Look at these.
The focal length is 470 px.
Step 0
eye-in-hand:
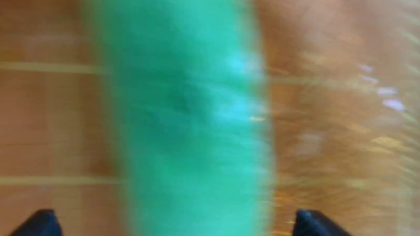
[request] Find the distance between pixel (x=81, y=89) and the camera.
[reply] Roughly 0.155 m.
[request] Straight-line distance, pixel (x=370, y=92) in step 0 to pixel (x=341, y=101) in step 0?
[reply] Somewhere around 0.015 m.
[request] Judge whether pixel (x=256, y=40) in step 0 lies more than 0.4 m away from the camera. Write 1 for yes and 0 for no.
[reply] 0
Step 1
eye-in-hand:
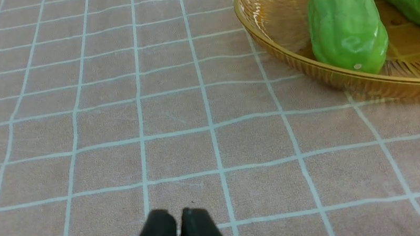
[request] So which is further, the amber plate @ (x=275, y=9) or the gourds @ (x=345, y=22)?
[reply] the amber plate
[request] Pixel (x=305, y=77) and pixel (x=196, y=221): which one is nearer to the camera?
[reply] Pixel (x=196, y=221) is nearer the lens.
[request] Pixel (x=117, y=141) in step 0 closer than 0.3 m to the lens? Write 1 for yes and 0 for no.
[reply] 1
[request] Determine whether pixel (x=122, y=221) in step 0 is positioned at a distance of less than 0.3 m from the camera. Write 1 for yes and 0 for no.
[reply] 1
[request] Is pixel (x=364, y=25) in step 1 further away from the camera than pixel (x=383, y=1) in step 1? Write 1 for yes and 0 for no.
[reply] 0
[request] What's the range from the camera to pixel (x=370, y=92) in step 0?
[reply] It's about 0.196 m away.
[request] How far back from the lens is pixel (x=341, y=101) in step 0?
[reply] About 0.190 m from the camera.
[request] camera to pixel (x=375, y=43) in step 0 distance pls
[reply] It's roughly 0.195 m from the lens.
